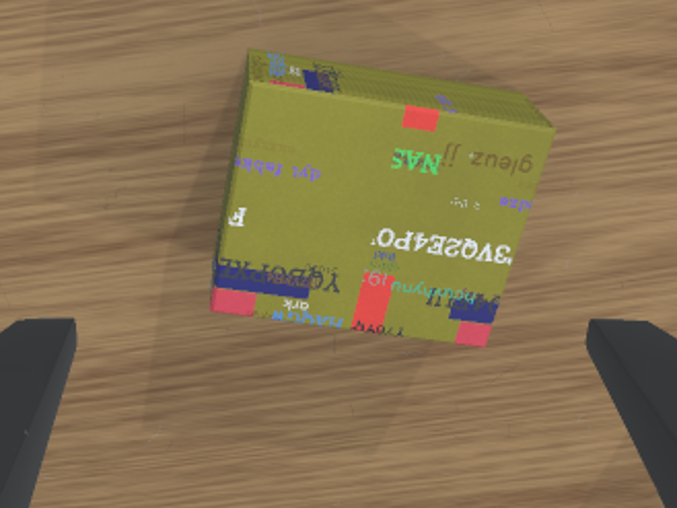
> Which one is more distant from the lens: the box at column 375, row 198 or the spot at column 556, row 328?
the spot at column 556, row 328
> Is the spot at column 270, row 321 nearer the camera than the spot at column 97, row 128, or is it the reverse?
the spot at column 97, row 128
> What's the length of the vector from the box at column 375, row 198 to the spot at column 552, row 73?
about 5.3 centimeters
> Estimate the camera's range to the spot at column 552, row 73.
about 19.7 centimeters
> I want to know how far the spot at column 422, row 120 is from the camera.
about 17.3 centimeters
